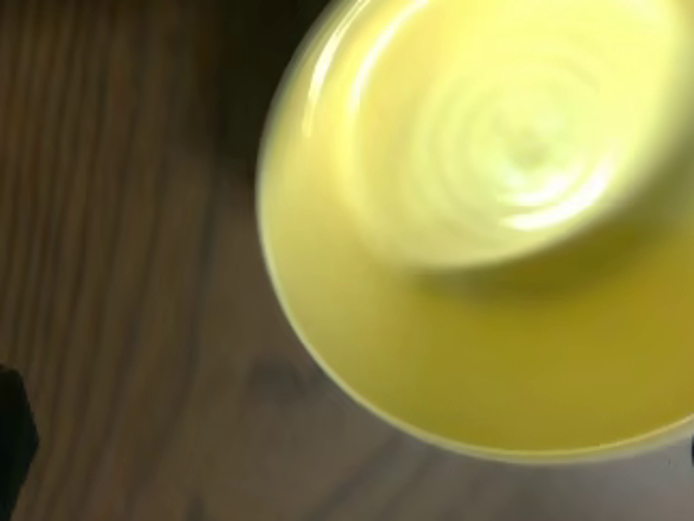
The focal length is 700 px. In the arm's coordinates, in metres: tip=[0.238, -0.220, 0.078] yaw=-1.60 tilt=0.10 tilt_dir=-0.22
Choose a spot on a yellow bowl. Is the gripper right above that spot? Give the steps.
Yellow bowl: at (585, 149)
Going straight down, the gripper lands at: (348, 223)
Gap right in the image: about 0.059 m
Gap up in the image: about 0.016 m
Image right, in the arm's axes = (cos(yaw), sin(yaw)) = (cos(-1.60), sin(-1.60)) = (-0.029, -1.000)
Image up, in the arm's axes = (-sin(yaw), cos(yaw)) = (1.000, -0.029)
Move = gap right * image right + gap up * image up = 0.059 * (-0.029, -1.000) + 0.016 * (1.000, -0.029) = (0.014, -0.059) m
Goal = tip + move = (0.238, -0.220) + (0.014, -0.059) = (0.252, -0.279) m
Length of the move = sqrt(0.014^2 + (-0.059)^2) = 0.061 m
Lined up (within 0.02 m)? 0.061 >= 0.02, so no
